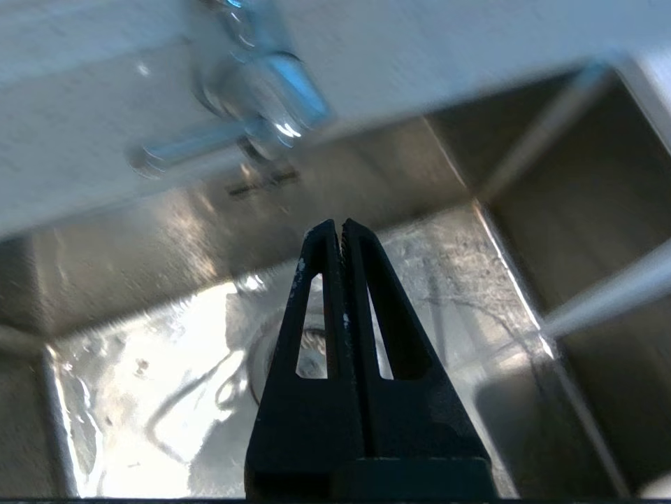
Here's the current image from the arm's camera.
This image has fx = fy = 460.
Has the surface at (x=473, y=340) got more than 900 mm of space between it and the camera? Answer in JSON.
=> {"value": false}
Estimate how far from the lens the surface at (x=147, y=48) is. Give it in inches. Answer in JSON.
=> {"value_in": 11.8}
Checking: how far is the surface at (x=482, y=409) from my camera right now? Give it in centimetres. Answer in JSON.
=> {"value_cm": 45.4}
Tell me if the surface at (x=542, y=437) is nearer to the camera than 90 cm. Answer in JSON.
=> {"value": true}
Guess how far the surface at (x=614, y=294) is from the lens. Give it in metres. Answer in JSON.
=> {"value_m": 0.386}
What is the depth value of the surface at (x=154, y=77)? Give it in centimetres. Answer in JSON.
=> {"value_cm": 29.6}
